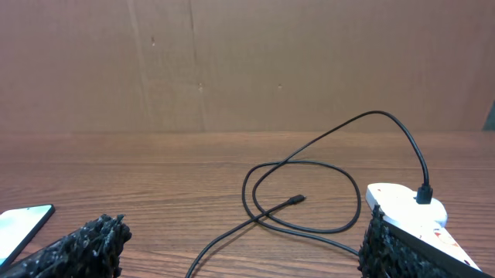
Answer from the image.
If a person has spotted the phone at (23,220), is looking leftward in the picture the right advice for finding the black plug at (425,190)? -> no
To move the phone at (23,220) onto the spot of the black plug at (425,190) by the shortest path, which way does it go in the image, left or right? -> right
